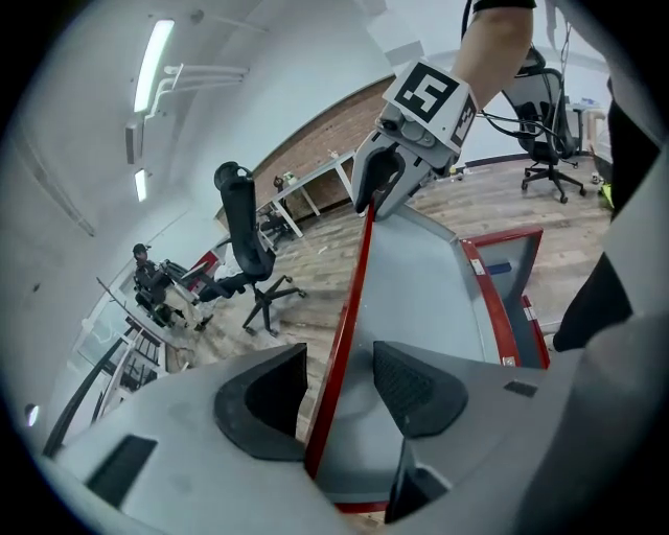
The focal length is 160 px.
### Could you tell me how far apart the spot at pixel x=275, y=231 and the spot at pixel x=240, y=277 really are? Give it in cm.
The spot at pixel x=240, y=277 lies at a distance from the spot at pixel x=275, y=231 of about 210.5 cm.

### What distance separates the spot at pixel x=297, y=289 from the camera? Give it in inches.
Looking through the camera, the spot at pixel x=297, y=289 is about 50.0 in away.

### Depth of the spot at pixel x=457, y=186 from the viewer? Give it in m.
Along the camera's viewing axis, the spot at pixel x=457, y=186 is 1.363 m out.

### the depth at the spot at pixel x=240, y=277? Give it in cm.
The depth of the spot at pixel x=240, y=277 is 92.8 cm.

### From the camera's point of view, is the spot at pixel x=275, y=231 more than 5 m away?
Nope

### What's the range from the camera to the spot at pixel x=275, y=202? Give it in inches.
The distance from the camera to the spot at pixel x=275, y=202 is 84.7 in.

